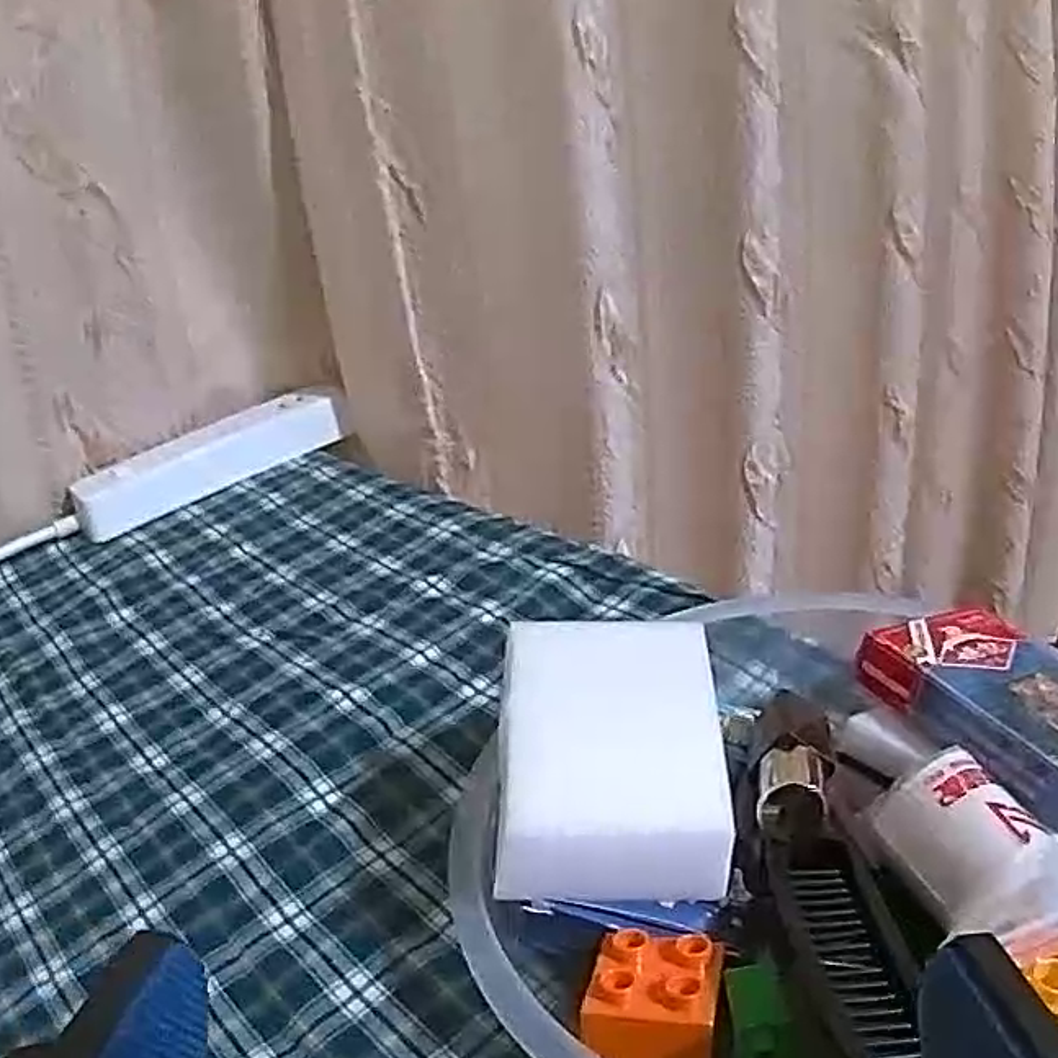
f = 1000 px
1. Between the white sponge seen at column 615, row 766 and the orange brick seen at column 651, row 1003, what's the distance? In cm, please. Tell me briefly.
Estimated: 6.1 cm.
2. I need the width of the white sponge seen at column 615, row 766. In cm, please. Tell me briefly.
5.8 cm wide.
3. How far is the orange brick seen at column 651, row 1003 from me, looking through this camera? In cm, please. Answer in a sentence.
It's 22.6 cm away.
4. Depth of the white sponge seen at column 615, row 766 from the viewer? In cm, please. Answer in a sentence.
That's 25.4 cm.
